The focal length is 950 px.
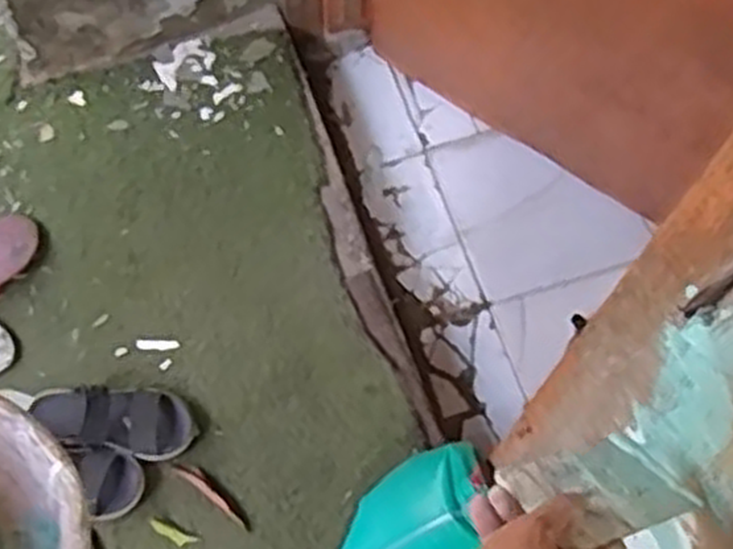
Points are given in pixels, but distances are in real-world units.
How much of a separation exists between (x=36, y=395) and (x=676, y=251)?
3.535 ft

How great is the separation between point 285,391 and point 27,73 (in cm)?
73.0

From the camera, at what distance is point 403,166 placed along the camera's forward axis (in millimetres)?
1640

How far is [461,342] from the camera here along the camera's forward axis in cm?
152.7

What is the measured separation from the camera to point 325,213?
1520 mm

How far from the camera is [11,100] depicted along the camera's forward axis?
5.254 ft

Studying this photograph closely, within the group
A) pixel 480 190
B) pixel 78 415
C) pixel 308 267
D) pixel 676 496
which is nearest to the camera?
pixel 676 496

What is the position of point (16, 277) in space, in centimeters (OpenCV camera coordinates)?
(-55.1, 0.5, 147.5)

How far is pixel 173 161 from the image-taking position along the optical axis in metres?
1.549

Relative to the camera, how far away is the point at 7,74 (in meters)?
1.645

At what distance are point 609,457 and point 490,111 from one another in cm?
109.2

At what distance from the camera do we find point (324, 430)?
4.547 ft

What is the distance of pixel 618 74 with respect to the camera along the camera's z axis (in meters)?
1.411

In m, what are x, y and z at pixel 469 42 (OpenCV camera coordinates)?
(0.163, -0.369, 1.525)

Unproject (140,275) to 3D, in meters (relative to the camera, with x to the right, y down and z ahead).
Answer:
(-0.356, 0.001, 1.488)

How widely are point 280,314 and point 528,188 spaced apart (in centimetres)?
49.5

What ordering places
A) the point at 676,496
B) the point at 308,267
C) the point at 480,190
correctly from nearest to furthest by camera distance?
the point at 676,496, the point at 308,267, the point at 480,190

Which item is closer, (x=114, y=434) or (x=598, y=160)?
(x=114, y=434)

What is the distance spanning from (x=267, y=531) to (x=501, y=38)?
813mm

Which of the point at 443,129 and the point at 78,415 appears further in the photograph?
the point at 443,129

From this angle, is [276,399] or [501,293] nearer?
[276,399]

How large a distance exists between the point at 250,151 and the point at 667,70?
64.5cm

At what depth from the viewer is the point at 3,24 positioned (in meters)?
1.633
